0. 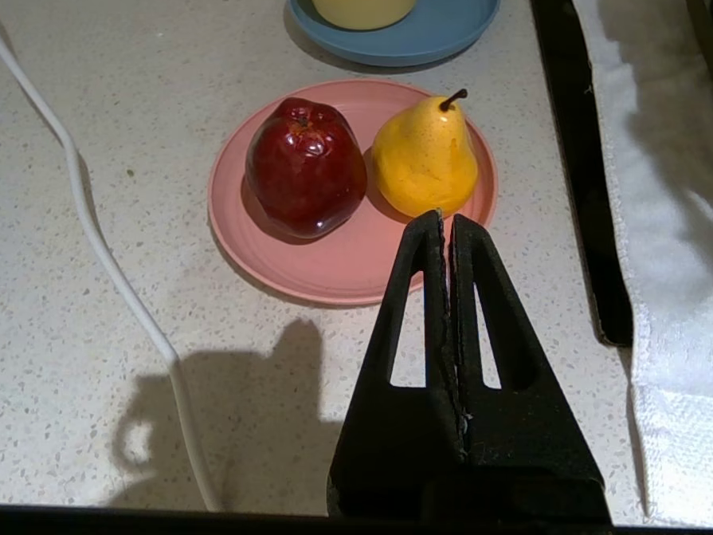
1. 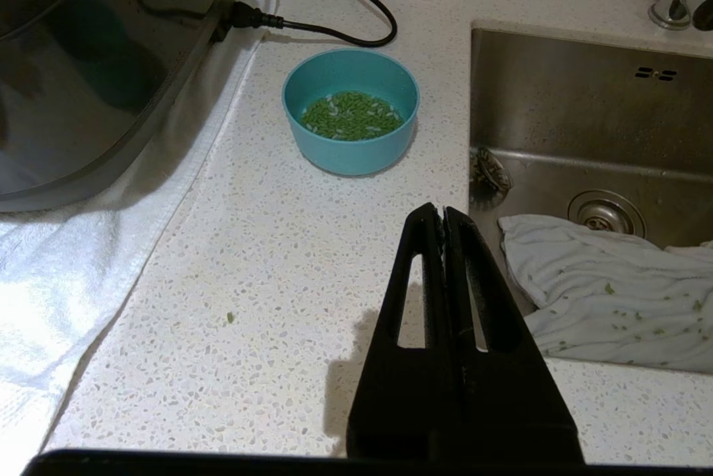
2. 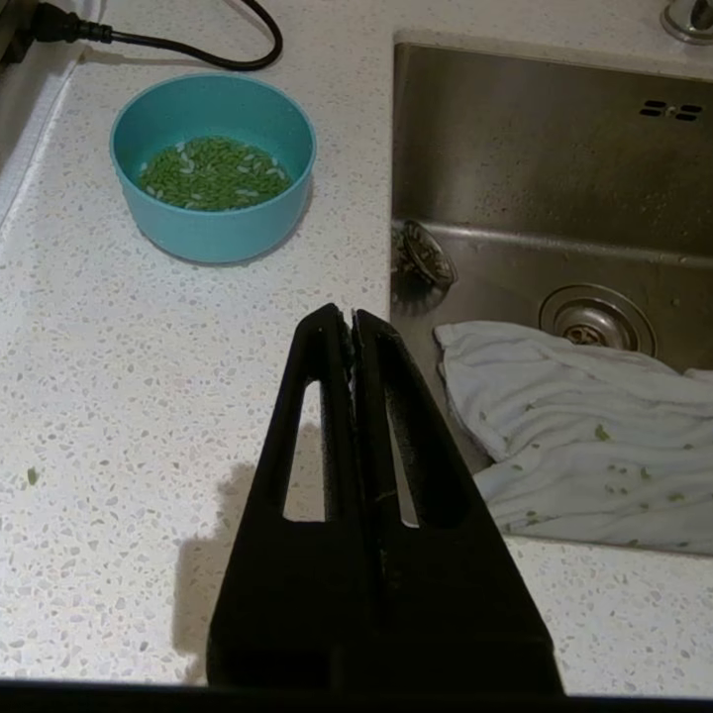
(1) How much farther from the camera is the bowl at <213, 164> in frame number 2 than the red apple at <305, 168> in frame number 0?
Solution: 7.8 centimeters
